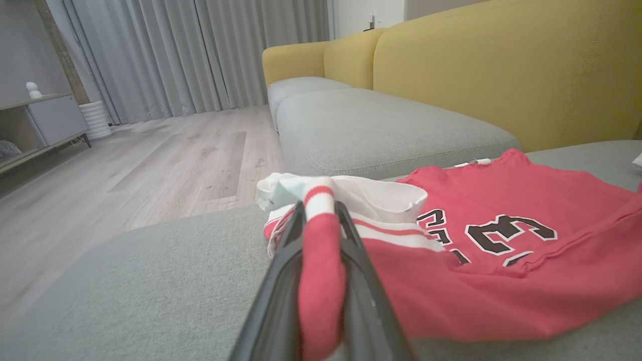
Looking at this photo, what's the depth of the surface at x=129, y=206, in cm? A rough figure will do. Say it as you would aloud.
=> One hundred fourteen centimetres.
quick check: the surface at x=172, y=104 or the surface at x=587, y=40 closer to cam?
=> The surface at x=587, y=40.
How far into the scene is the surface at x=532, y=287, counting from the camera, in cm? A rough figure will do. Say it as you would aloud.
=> Fifteen centimetres.
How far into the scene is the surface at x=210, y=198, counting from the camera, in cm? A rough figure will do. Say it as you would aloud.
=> One hundred fifteen centimetres.
